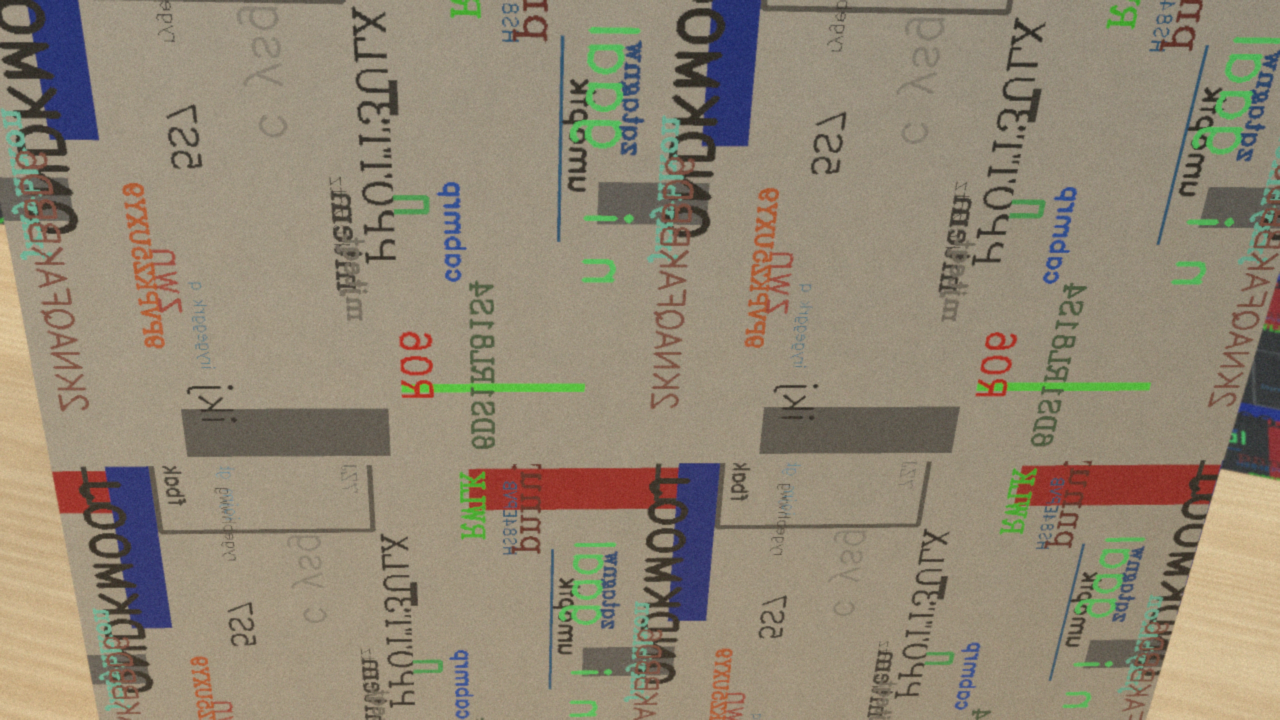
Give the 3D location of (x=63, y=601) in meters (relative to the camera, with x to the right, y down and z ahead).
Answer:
(-0.131, 0.055, 0.375)

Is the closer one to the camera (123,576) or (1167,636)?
(123,576)

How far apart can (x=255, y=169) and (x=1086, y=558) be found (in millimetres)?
134

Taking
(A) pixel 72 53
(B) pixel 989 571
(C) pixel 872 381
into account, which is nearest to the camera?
(A) pixel 72 53

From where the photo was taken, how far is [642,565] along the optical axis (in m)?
0.24

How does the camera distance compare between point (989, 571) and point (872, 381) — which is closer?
point (872, 381)

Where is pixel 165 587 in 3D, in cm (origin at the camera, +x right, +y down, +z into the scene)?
(-6.9, 3.3, 23.9)

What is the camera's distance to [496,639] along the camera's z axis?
24.9 centimetres

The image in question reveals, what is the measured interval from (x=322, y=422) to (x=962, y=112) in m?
0.10

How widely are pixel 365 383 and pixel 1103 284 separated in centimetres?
10.0

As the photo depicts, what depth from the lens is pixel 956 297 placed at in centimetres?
22.1

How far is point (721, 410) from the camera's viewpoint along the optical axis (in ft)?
0.75

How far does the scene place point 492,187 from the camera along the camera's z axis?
207 mm

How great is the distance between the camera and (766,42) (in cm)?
19.9

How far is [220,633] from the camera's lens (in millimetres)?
245

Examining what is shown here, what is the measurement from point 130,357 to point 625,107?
74 mm

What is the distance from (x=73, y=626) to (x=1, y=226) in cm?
19.4

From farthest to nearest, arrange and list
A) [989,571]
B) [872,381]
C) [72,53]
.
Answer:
[989,571]
[872,381]
[72,53]

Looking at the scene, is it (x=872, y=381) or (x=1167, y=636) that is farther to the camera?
(x=1167, y=636)

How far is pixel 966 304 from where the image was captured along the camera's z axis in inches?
8.74

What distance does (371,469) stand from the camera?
230 millimetres

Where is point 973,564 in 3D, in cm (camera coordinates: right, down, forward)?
(5.0, 3.1, 24.8)

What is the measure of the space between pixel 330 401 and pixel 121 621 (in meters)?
0.05
